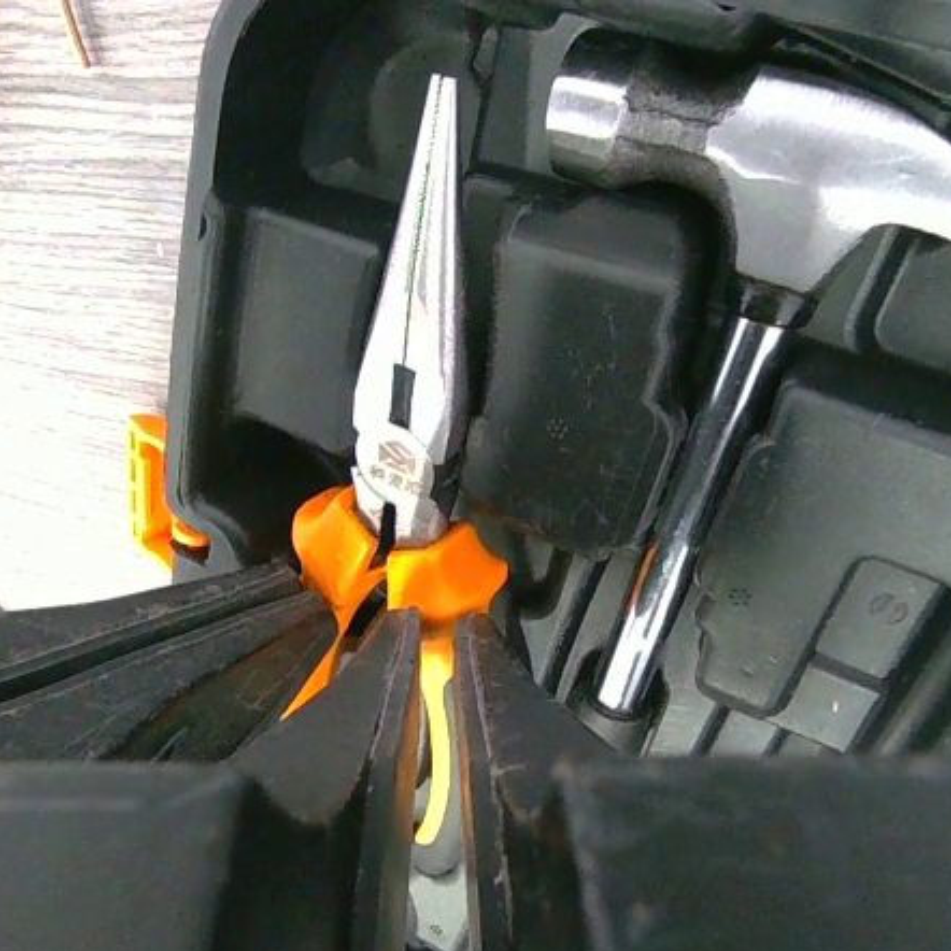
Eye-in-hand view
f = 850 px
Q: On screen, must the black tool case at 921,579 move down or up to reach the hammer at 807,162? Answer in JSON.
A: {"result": "up"}
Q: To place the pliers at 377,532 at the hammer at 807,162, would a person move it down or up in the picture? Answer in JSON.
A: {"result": "up"}
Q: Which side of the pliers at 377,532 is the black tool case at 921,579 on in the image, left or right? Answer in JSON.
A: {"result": "right"}
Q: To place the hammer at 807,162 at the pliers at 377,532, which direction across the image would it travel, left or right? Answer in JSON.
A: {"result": "left"}
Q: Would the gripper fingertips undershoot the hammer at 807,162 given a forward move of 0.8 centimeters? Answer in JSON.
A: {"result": true}
